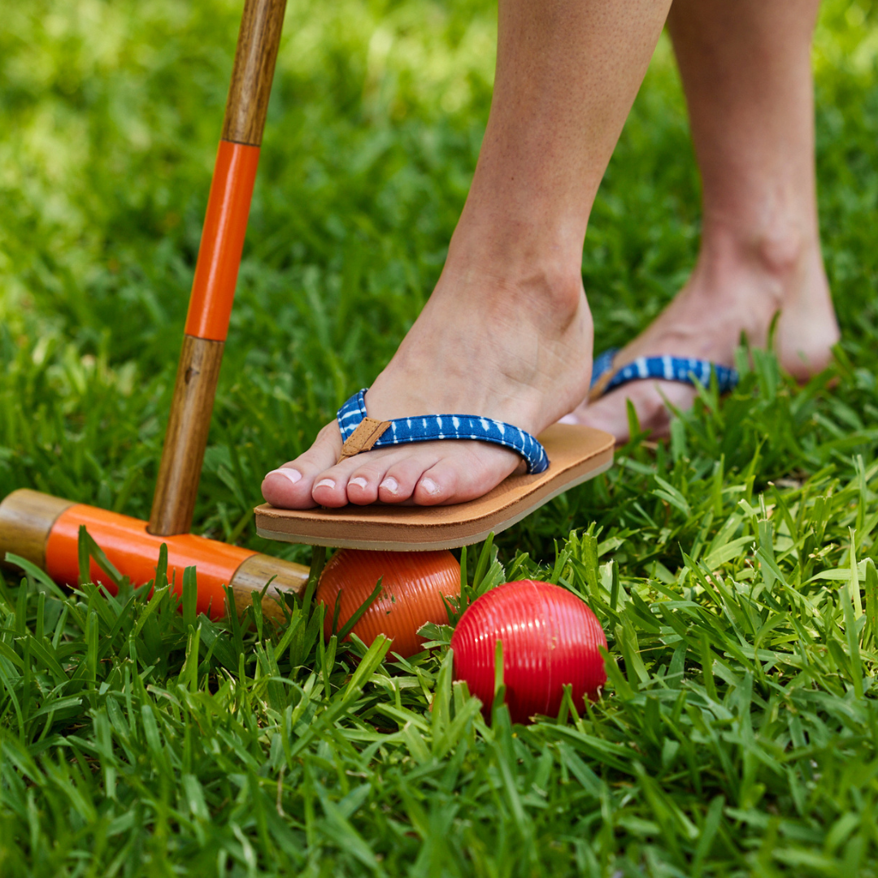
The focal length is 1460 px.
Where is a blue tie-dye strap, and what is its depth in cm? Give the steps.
Pixel: (445, 431)
Endpoints: (338, 414), (544, 449)
Apparent span = √((544 - 338)² + (449 - 414)²) = 209 px
Physical span ≈ 11.1 cm
Distance from the camera = focal length · physical span / apparent span = 1460 · 11.1 / 209 = 77.5 cm
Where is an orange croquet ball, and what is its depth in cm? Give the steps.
Pixel: (395, 596)
Endpoints: (316, 596), (458, 591)
Apparent span = √((458 - 316)² + (596 - 591)²) = 142 px
Physical span ≈ 7.2 cm
Distance from the camera = focal length · physical span / apparent span = 1460 · 7.2 / 142 = 74.0 cm
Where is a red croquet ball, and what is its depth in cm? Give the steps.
Pixel: (530, 648)
Endpoints: (453, 634), (602, 660)
Apparent span = √((602 - 453)² + (660 - 634)²) = 151 px
Physical span ≈ 7.0 cm
Distance from the camera = focal length · physical span / apparent span = 1460 · 7.0 / 151 = 67.7 cm
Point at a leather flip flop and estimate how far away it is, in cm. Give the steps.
Pixel: (442, 522)
Endpoints: (258, 524), (611, 448)
Apparent span = √((611 - 258)² + (524 - 448)²) = 361 px
Physical span ≈ 19.1 cm
Distance from the camera = focal length · physical span / apparent span = 1460 · 19.1 / 361 = 77.2 cm
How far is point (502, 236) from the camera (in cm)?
78.5
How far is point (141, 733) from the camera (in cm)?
68.3
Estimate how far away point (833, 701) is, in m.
0.66
